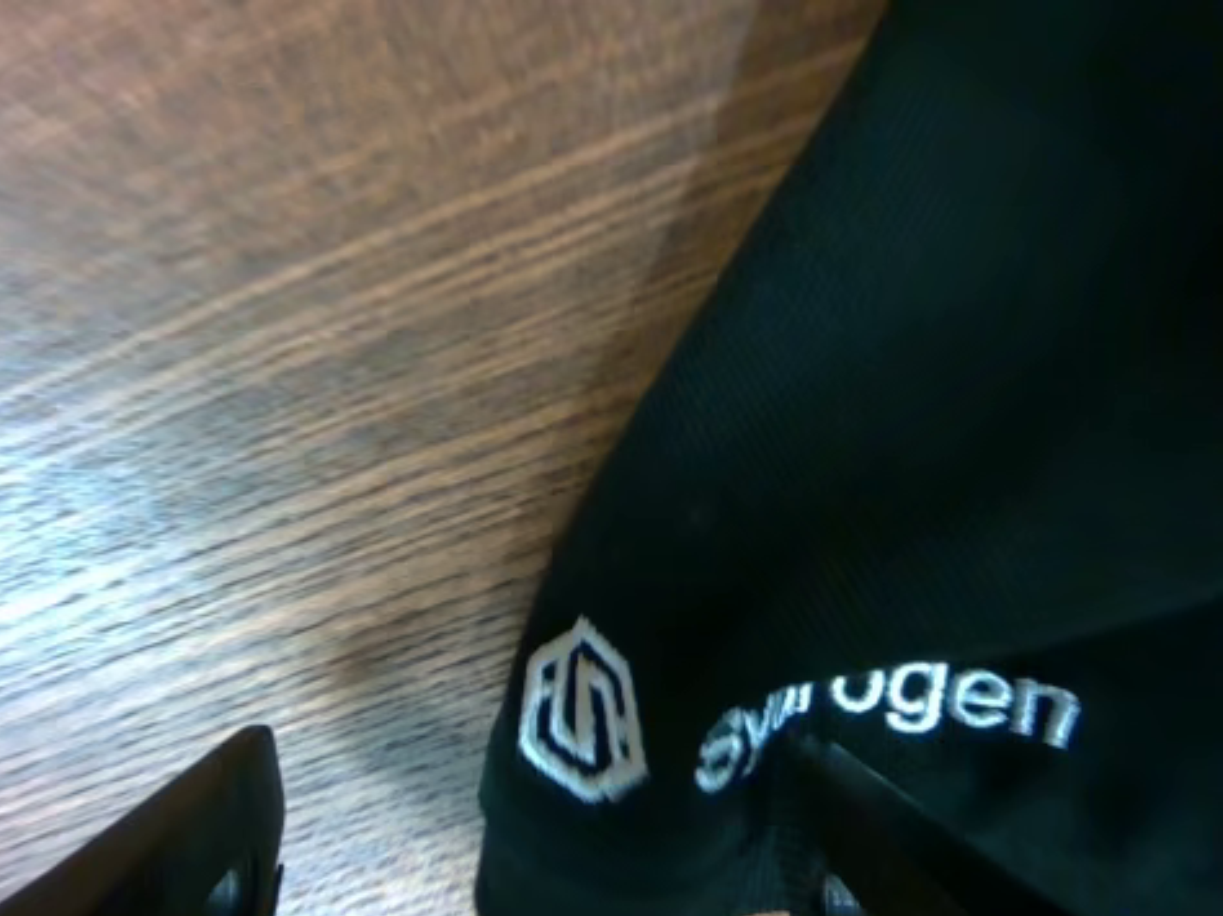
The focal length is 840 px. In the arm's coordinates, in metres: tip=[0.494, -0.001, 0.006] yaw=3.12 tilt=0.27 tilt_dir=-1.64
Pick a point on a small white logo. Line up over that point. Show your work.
Small white logo: at (579, 723)
Spot straight below the gripper: (542, 769)
Error right in the image: about 0.004 m
Error up in the image: about 0.007 m
Image right, in the arm's axes = (cos(yaw), sin(yaw)) = (cos(3.12), sin(3.12)) = (-1.000, 0.022)
Image up, in the arm's axes = (-sin(yaw), cos(yaw)) = (-0.022, -1.000)
Move = error right * image right + error up * image up = 0.004 * (-1.000, 0.022) + 0.007 * (-0.022, -1.000) = (-0.004, -0.007) m
New position = tip + move = (0.494, -0.001) + (-0.004, -0.007) = (0.490, -0.008) m
Length of the move = sqrt((-0.004)^2 + (-0.007)^2) = 0.008 m
Lined up before the move (within 0.02 m)? 0.008 < 0.02, so yes
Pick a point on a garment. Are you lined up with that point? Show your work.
Garment: at (968, 550)
Spot straight below the gripper: (542, 769)
Error right in the image: about 0.046 m
Error up in the image: about 0.025 m
Image right, in the arm's axes = (cos(yaw), sin(yaw)) = (cos(3.12), sin(3.12)) = (-1.000, 0.022)
Image up, in the arm's axes = (-sin(yaw), cos(yaw)) = (-0.022, -1.000)
Move = error right * image right + error up * image up = 0.046 * (-1.000, 0.022) + 0.025 * (-0.022, -1.000) = (-0.047, -0.024) m
New position = tip + move = (0.494, -0.001) + (-0.047, -0.024) = (0.447, -0.025) m
Length of the move = sqrt((-0.047)^2 + (-0.024)^2) = 0.053 m
Lined up (within 0.02 m)? 0.053 >= 0.02, so no
